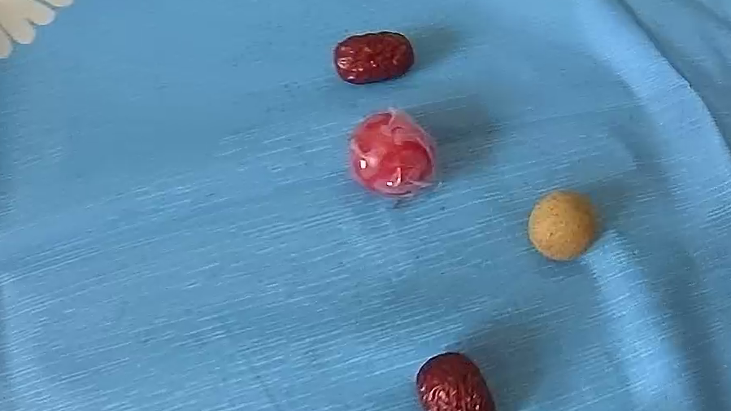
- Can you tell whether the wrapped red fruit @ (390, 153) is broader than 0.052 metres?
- No.
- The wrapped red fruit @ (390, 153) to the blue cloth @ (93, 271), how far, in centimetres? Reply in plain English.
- Straight-line distance, the wrapped red fruit @ (390, 153) to the blue cloth @ (93, 271): 11.7 centimetres.
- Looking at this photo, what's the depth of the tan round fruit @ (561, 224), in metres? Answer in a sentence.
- Seen from the camera, the tan round fruit @ (561, 224) lies at a depth of 0.201 metres.
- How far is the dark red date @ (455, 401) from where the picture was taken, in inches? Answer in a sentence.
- In camera coordinates, the dark red date @ (455, 401) has a depth of 7.2 inches.
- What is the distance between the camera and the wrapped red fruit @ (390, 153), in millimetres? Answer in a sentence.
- From the lens, the wrapped red fruit @ (390, 153) is about 203 millimetres away.
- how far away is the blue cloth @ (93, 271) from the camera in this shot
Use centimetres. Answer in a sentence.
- The blue cloth @ (93, 271) sits 21.7 centimetres from the camera.
